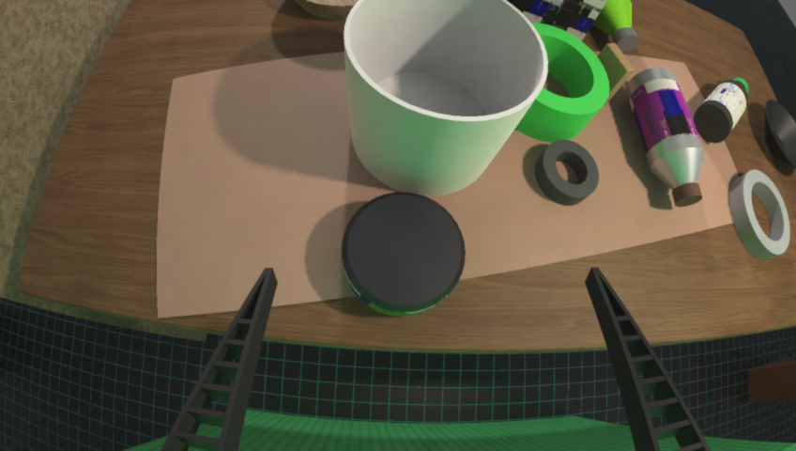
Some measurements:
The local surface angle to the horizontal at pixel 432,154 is 88°.
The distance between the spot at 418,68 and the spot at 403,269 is 19 centimeters.
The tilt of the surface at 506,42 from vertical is 2°.
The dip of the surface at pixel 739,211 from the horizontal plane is 90°.
